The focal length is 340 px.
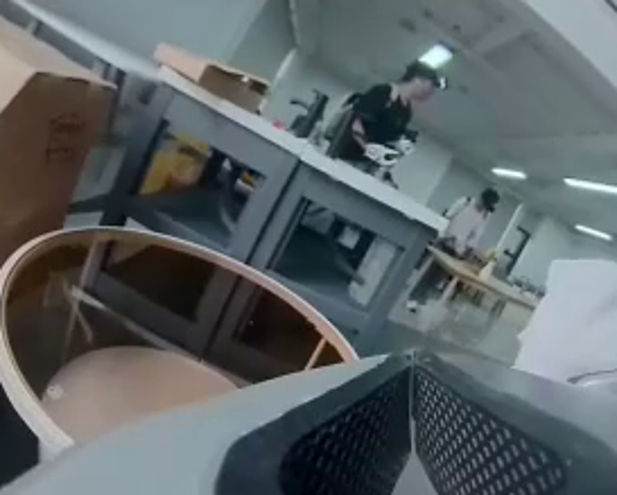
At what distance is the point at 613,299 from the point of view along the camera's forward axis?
147 millimetres

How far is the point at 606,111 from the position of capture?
2301mm

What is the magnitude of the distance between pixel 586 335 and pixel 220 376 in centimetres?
81.8

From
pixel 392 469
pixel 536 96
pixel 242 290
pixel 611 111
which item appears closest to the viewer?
pixel 392 469

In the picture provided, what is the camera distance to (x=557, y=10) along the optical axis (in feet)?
5.086

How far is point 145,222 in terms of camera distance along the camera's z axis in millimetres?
869

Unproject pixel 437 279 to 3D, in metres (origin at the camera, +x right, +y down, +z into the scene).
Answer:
(1.295, 0.353, 3.352)

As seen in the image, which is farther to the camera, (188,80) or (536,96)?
(536,96)

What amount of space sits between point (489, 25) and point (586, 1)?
38.70 inches

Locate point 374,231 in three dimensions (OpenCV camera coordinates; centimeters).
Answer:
(16.0, -3.7, 83.9)

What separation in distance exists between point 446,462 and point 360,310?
831 millimetres

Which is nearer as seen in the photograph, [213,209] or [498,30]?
[213,209]

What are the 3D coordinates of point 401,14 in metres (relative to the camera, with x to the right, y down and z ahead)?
(0.912, -2.540, 3.097)

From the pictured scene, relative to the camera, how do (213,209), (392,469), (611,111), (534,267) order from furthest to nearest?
(534,267) > (611,111) > (213,209) > (392,469)

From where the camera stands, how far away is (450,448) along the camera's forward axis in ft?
0.292

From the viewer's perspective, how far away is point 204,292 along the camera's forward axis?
0.906 meters

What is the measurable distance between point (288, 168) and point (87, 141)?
43.2 cm

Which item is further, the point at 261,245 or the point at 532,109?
the point at 532,109

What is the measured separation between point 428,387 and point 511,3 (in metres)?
2.650

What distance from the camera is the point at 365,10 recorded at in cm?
346.0

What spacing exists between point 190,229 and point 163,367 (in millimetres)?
325

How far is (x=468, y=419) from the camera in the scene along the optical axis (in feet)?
0.272

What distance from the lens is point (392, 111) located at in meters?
2.019
